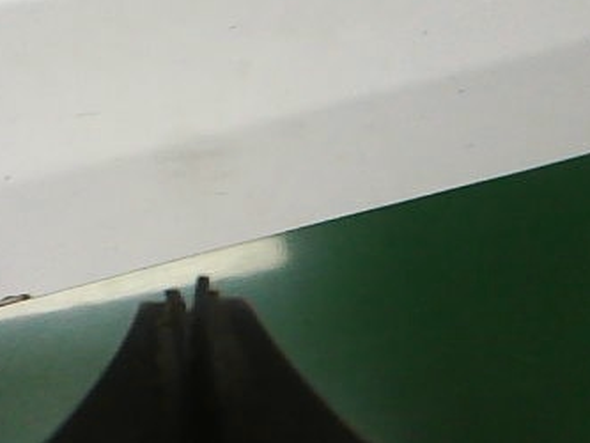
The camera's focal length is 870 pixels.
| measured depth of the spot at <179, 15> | 43.3 centimeters |
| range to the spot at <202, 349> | 10.8 centimeters |
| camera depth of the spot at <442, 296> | 33.3 centimeters |
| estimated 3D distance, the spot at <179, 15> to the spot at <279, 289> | 17.6 centimeters |
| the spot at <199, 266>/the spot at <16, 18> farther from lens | the spot at <16, 18> |
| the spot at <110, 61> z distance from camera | 42.1 centimeters |
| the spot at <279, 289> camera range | 32.7 centimeters |
